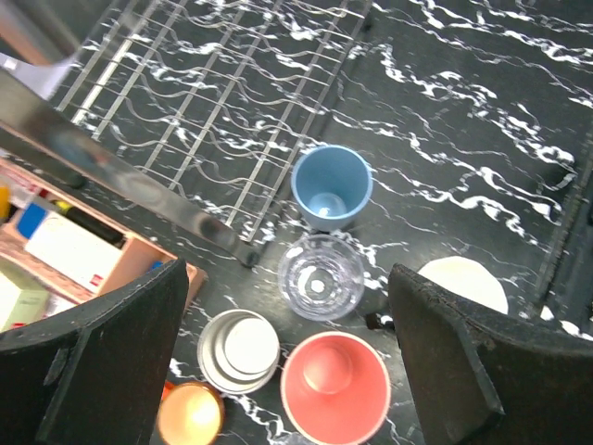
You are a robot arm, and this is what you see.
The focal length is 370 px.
If you want to line up with the pink tumbler at x=334, y=384, is it a left or a right move? Reply in plain English.
=> Horizontally, the pink tumbler at x=334, y=384 is offset from the gripper to the right.
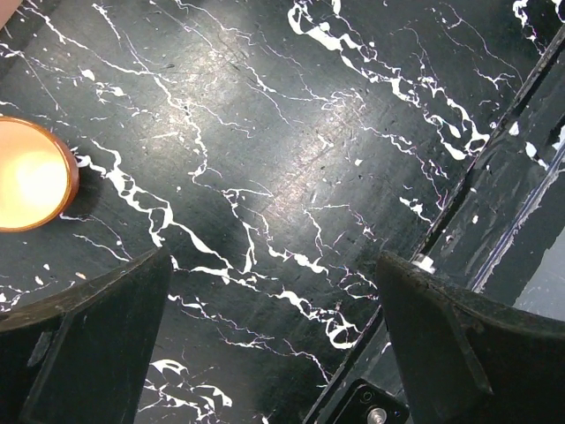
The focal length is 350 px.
If you want to line up with the small orange-red cup at x=38, y=163, is it a left or a right move? Reply in plain English.
=> Horizontally, the small orange-red cup at x=38, y=163 is offset from the gripper to the left.
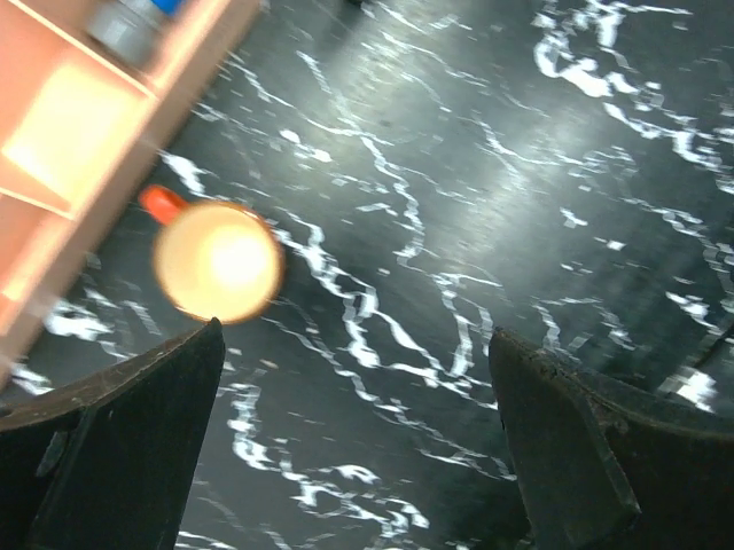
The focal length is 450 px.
If you want to line up with the peach slotted organizer at x=87, y=120, is it a left or a right move? Reply in plain English.
=> Horizontally, the peach slotted organizer at x=87, y=120 is offset from the gripper to the left.
